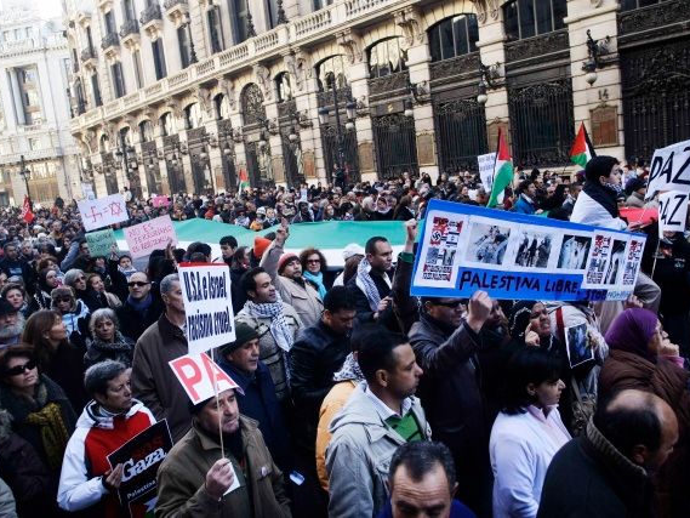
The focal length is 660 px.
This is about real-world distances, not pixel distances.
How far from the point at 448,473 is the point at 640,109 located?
49.7 ft

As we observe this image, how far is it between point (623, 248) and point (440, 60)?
17066 millimetres

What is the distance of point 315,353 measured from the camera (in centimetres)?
406

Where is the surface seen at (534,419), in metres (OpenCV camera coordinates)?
(0.86, 0.73, 2.98)

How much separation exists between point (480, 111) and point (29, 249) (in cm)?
1247

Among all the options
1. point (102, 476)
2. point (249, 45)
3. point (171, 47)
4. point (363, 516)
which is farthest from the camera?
point (171, 47)

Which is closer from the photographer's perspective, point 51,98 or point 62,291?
point 62,291

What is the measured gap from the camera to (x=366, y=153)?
75.1 feet

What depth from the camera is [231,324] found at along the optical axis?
334 centimetres

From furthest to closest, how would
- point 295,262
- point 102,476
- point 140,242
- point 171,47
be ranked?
1. point 171,47
2. point 140,242
3. point 295,262
4. point 102,476

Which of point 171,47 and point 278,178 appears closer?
point 278,178

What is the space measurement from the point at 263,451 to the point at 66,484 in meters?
1.05

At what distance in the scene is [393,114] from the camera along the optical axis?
21.8 meters

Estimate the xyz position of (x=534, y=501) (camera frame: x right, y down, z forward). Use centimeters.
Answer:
(81, 103, 280)

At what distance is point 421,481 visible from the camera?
7.15 feet

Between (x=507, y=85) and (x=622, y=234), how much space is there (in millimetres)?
14751

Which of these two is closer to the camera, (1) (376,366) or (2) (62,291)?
(1) (376,366)

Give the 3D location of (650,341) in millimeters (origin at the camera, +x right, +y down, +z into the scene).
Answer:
(1640, 443, 3522)

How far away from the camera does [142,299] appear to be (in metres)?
6.27

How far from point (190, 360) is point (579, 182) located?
8.73m

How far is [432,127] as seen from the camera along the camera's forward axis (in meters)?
20.4

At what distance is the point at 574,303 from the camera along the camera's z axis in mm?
4275

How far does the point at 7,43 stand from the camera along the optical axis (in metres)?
79.9
